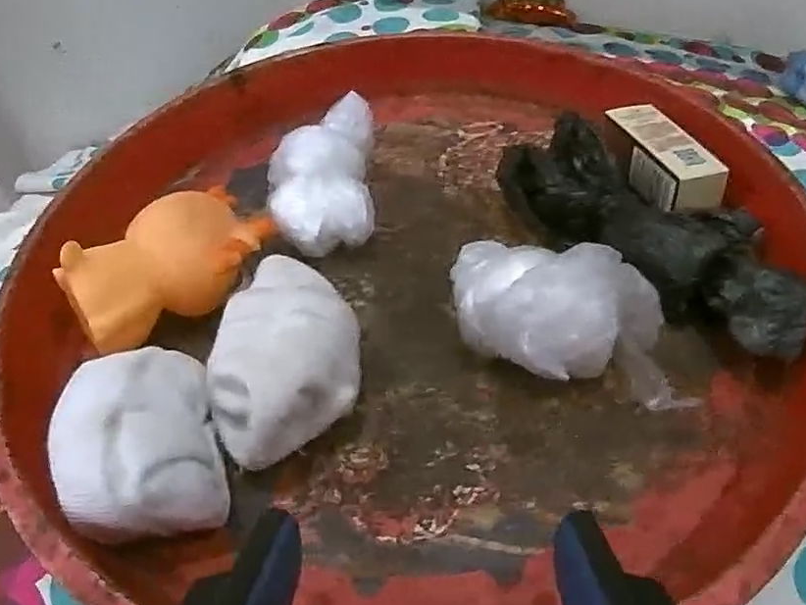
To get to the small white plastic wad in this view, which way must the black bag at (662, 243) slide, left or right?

left

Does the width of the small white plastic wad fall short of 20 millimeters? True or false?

false

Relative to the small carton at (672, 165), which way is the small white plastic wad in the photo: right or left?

left

